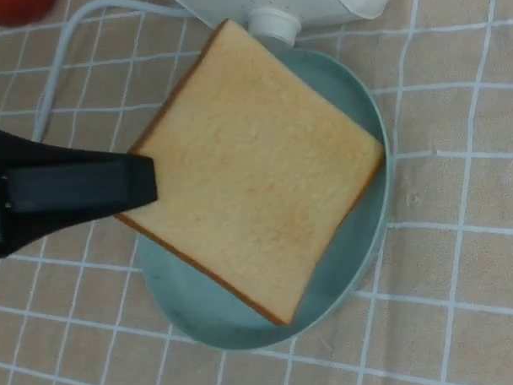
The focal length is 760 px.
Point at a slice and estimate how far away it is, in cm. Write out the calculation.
Location: (267, 159)
Edges: (191, 264), (310, 88)
Apparent size = sqrt((310 - 191)^2 + (264 - 88)^2) = 212 px
Real size ≈ 11.2 cm
Distance from the camera = focal length * real size / apparent size = 760 * 11.2 / 212 = 40.2 cm
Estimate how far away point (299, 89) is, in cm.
40.8
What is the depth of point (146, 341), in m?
0.506
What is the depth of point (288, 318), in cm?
40.3
